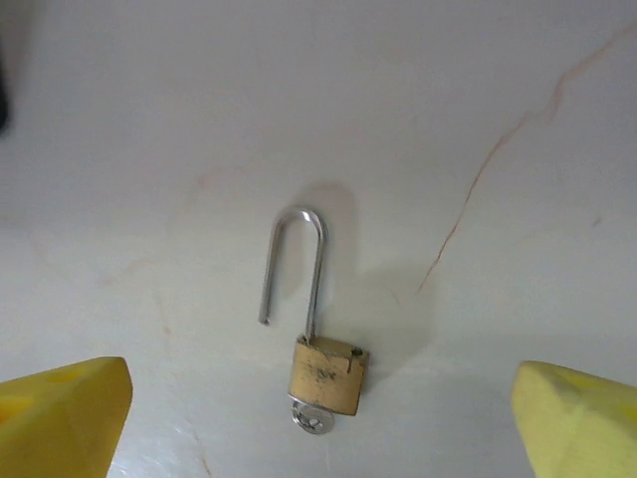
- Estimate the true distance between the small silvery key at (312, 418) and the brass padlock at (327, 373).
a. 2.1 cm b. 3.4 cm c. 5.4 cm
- b. 3.4 cm
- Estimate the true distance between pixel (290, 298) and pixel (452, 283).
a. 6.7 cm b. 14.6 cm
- a. 6.7 cm
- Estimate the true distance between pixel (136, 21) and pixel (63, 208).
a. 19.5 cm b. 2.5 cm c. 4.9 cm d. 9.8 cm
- d. 9.8 cm
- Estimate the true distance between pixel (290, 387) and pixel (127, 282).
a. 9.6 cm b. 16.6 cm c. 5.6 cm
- a. 9.6 cm
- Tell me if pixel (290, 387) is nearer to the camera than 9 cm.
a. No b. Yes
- a. No
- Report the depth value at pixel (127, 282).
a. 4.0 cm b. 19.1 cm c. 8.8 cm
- b. 19.1 cm
